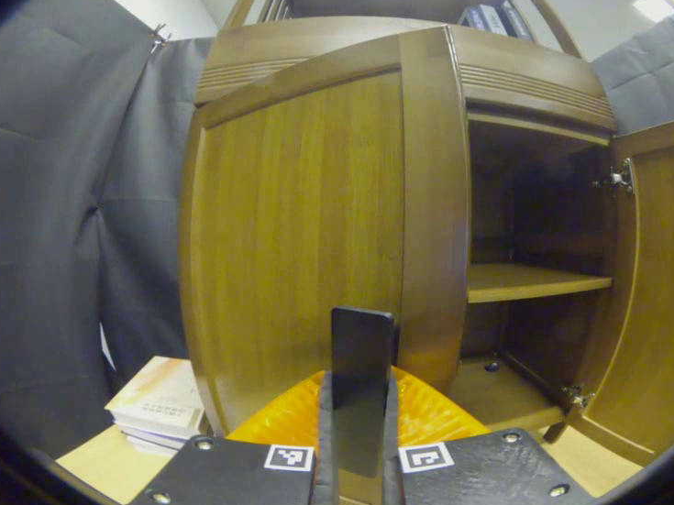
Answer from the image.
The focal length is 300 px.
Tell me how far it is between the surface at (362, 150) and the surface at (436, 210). 4.6cm.
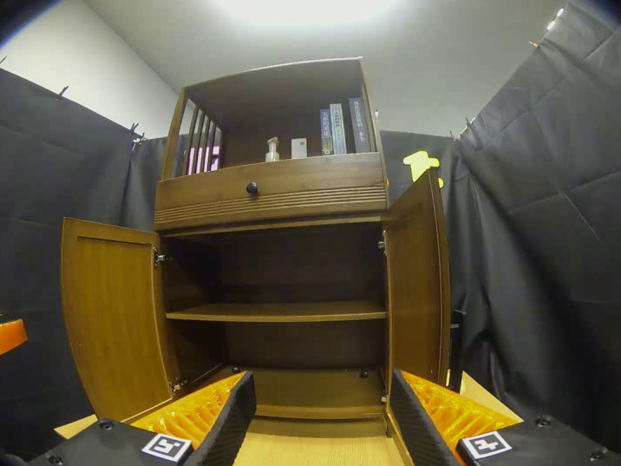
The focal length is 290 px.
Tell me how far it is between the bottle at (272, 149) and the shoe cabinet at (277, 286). 52.3cm.
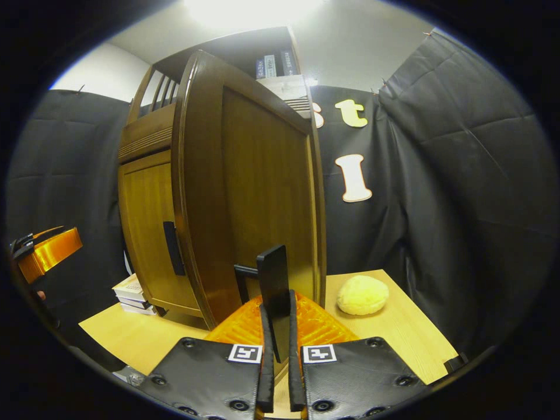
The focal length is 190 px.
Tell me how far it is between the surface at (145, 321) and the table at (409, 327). 87.6cm.
